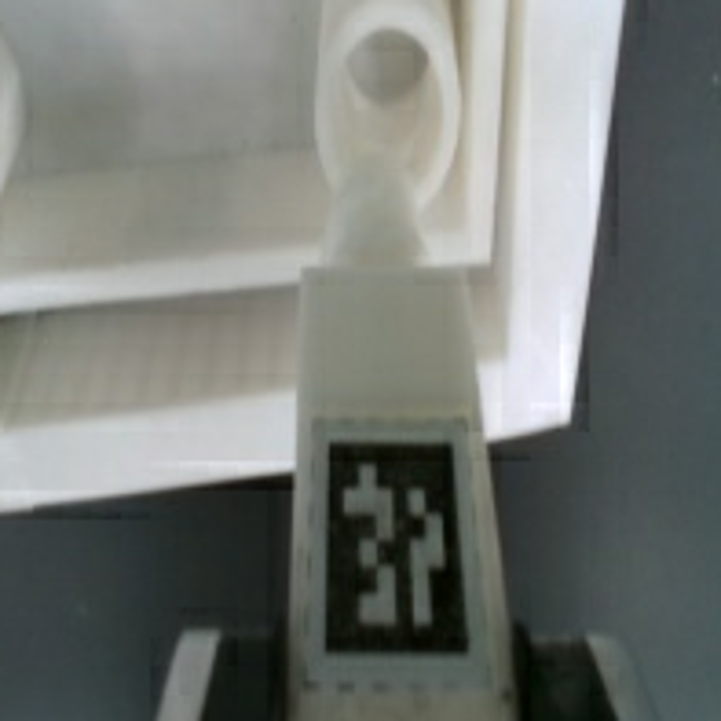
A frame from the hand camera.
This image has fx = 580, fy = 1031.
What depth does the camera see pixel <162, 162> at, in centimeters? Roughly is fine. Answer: 17 cm.
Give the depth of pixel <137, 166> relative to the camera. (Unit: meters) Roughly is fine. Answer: 0.17 m.
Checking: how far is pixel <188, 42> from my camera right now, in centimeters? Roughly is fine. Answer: 15 cm.
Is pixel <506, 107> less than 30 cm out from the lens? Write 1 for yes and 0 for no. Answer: 1
